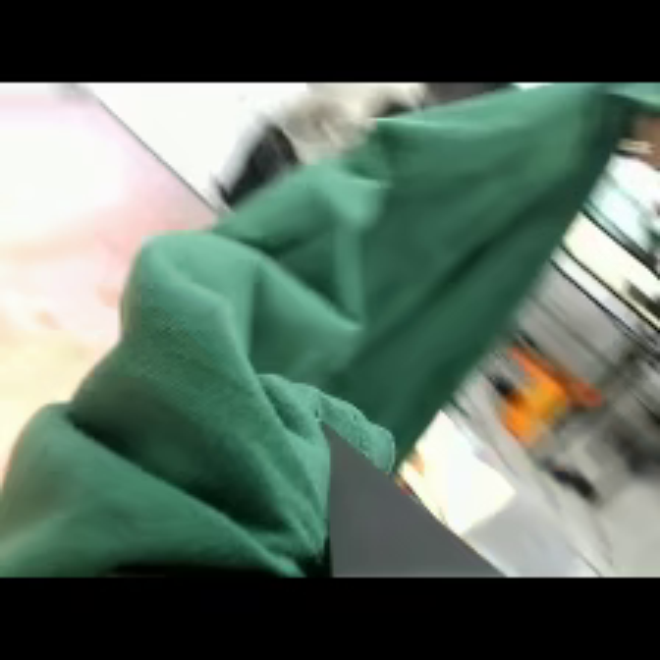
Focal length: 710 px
Query: Depth estimate for the point at (66, 219), please. Use cm.
Result: About 103.6 cm.
Query: Depth estimate for the point at (455, 478), please. Use cm.
Result: About 106.4 cm.
Query: Depth estimate for the point at (51, 325), please. Use cm.
Result: About 88.1 cm.
Query: Depth estimate for the point at (119, 145), please. Use cm.
Result: About 125.9 cm.
